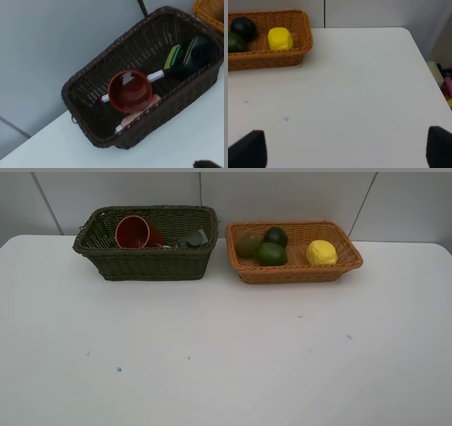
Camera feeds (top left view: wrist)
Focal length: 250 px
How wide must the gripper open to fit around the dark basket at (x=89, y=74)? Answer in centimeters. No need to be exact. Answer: 22 centimeters
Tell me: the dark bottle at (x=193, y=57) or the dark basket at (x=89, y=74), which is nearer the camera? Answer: The dark bottle is in front.
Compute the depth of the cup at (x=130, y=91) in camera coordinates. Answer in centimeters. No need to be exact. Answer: About 53 centimeters.
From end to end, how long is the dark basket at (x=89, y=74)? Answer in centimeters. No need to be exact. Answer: close to 31 centimeters
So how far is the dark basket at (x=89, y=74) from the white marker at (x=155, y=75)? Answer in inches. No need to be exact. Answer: Looks like 6 inches.
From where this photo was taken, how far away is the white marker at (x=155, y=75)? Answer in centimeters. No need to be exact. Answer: The camera is 55 centimeters from the white marker at (x=155, y=75).
